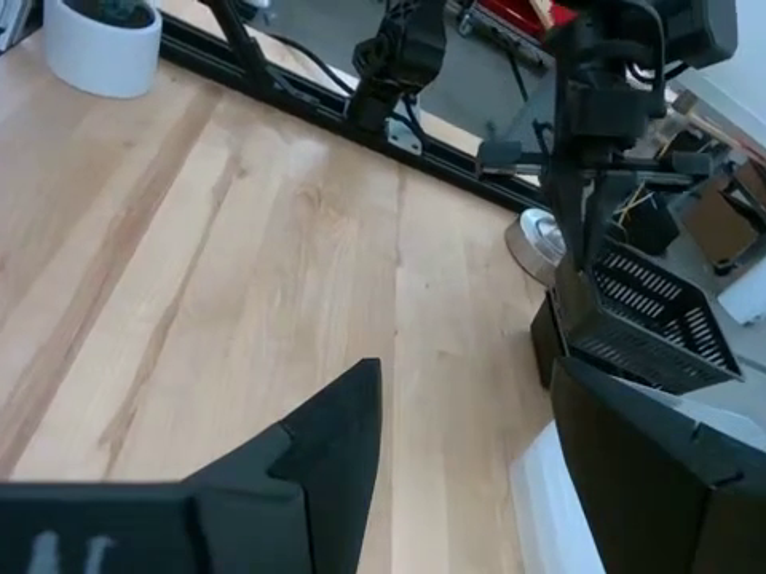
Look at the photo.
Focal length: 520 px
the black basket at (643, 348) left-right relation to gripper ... right
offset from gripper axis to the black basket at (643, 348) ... 6.5 inches right / 5.0 inches down
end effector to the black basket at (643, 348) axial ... 10.4 inches
